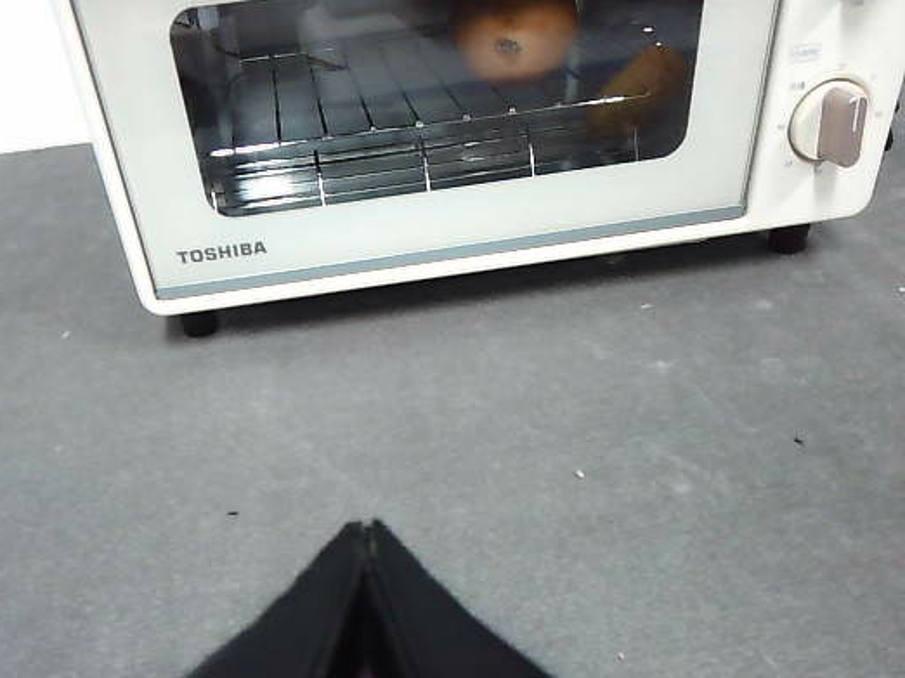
**Gripper-to-potato at x=644, y=82 alignment offset, please. I need it in mm.**
right by 124 millimeters / up by 75 millimeters

**How far does the hand need to go straight ahead to be even with the potato at x=644, y=82, in mm?**
~272 millimeters

**Does the oven at x=456, y=250 sit on the left-hand side of the gripper in this picture? Yes or no?**
no

**How far past the fingertips, in the pointing direction, is the oven at x=456, y=250, in mm?**
~283 millimeters

